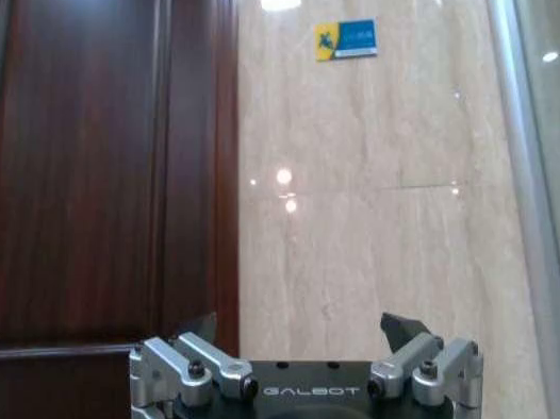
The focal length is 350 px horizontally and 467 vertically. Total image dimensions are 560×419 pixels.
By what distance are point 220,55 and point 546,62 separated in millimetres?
594

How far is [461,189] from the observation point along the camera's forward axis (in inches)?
24.14

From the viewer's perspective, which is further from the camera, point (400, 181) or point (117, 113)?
point (117, 113)

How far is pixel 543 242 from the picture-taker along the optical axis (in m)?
0.563

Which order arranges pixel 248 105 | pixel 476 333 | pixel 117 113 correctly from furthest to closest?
pixel 117 113 > pixel 248 105 > pixel 476 333

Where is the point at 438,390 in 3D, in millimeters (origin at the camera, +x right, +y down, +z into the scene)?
(54, 47, 117)

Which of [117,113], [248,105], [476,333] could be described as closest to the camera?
[476,333]

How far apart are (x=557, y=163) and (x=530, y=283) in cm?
15.9

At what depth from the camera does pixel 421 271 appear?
594 mm

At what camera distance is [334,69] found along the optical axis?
66.7 centimetres

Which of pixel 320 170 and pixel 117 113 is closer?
pixel 320 170

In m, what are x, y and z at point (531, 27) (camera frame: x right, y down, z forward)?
(0.459, -0.250, 0.620)

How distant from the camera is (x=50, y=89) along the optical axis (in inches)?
31.88

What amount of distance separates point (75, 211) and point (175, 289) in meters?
0.266

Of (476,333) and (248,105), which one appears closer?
(476,333)

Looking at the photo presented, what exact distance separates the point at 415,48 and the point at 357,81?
0.412 feet

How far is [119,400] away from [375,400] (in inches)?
27.49

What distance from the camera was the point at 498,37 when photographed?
64.2 centimetres

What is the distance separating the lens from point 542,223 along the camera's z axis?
56.8cm

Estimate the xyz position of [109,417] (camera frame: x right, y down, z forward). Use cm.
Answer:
(-33.4, 30.5, 67.3)

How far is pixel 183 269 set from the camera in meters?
0.713

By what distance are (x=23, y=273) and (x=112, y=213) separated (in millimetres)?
208

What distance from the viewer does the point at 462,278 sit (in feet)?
1.929
